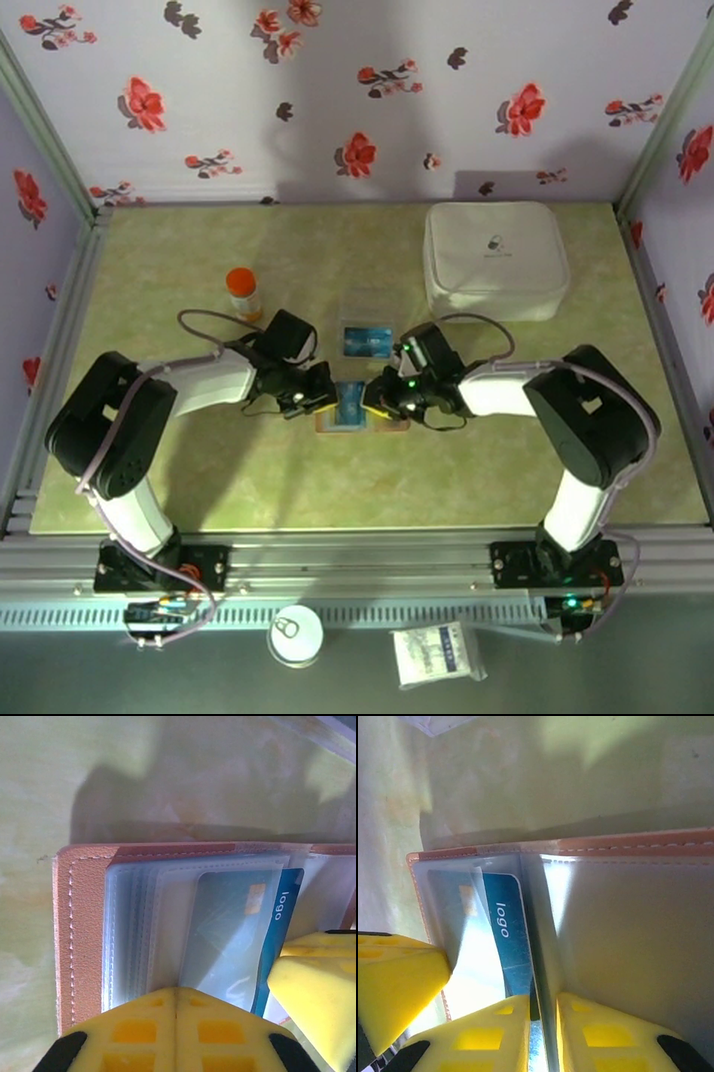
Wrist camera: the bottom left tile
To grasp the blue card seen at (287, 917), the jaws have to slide right.
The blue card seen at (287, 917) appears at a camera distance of 115 mm.
